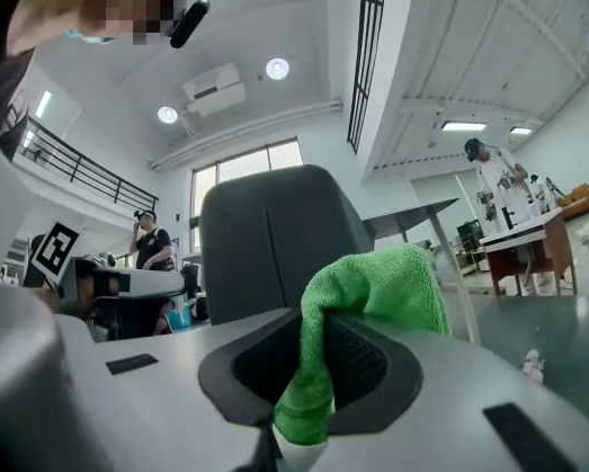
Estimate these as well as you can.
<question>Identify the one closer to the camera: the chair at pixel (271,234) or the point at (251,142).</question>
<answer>the chair at pixel (271,234)</answer>
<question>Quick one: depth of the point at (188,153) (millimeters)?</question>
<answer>around 4459 mm</answer>
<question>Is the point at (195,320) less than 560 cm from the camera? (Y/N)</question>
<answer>Y</answer>
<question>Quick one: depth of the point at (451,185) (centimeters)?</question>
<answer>around 320.5 cm</answer>
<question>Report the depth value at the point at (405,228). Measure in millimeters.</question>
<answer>around 875 mm</answer>
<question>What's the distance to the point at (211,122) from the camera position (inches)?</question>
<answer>around 170.9 in</answer>
